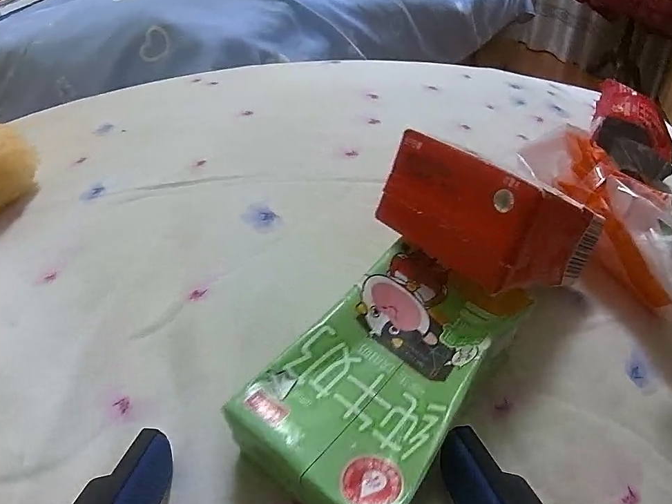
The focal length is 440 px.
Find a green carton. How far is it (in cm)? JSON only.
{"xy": [362, 401], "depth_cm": 10.5}
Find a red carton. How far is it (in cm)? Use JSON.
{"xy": [487, 221], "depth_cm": 10.4}
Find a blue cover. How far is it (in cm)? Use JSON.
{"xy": [231, 7], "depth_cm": 36.5}
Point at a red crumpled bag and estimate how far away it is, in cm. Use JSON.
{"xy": [635, 125], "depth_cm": 18.5}
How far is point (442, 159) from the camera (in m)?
0.111
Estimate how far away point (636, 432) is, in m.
0.124
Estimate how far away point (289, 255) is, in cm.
18.1
